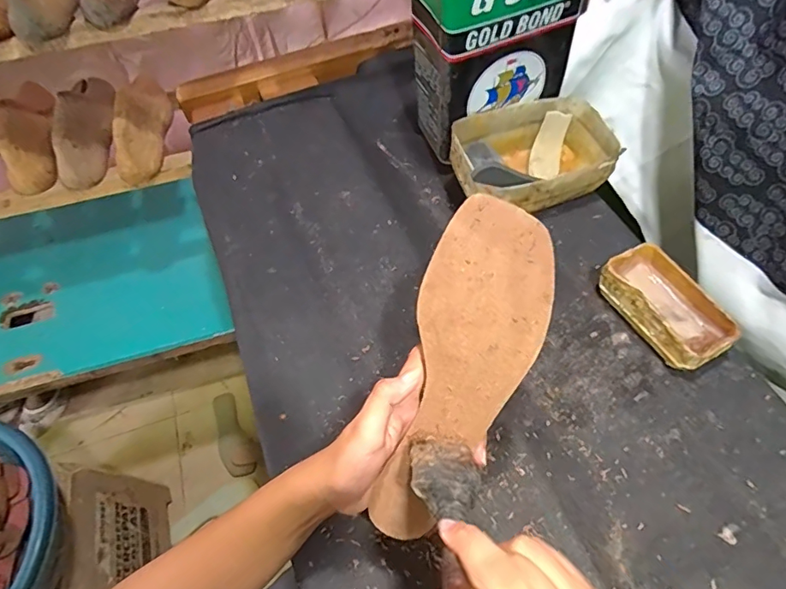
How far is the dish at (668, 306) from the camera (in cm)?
50.3
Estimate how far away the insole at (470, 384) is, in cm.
33.7
